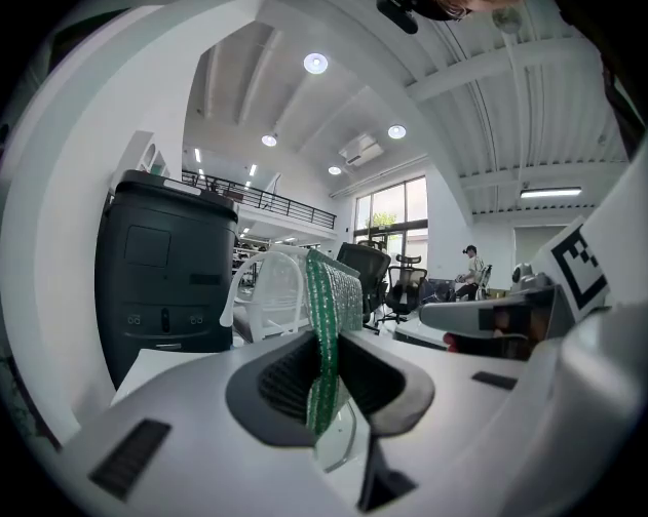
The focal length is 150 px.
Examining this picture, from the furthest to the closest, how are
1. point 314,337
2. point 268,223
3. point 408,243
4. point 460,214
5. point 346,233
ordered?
point 346,233 → point 268,223 → point 408,243 → point 460,214 → point 314,337

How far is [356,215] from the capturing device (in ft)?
21.920

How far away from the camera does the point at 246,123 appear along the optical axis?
3.847 meters

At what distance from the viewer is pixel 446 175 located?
1826 millimetres

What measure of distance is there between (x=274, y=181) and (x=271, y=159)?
2.806ft

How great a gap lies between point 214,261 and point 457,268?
494.8cm

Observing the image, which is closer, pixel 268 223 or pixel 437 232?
pixel 437 232

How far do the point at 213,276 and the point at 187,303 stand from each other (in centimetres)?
13.9

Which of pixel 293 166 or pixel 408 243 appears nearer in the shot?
pixel 408 243

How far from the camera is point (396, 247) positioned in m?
5.174

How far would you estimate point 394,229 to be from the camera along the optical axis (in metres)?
5.195

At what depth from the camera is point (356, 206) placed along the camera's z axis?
21.944 ft

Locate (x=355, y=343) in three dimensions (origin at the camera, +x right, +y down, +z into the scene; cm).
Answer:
(1.8, 4.9, 8.2)

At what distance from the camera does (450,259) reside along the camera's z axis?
141.21 inches

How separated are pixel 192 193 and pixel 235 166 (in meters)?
5.950

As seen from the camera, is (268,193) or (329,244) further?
(329,244)

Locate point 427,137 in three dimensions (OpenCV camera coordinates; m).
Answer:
(1.155, -1.347, 1.281)

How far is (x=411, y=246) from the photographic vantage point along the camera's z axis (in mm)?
4765

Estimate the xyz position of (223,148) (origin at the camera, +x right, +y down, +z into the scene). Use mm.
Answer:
(-3378, -3719, 4031)

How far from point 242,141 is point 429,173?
20.606 ft

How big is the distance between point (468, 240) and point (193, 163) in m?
8.711

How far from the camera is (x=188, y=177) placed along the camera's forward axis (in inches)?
155.24

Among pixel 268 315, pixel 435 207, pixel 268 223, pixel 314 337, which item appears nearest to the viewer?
pixel 314 337
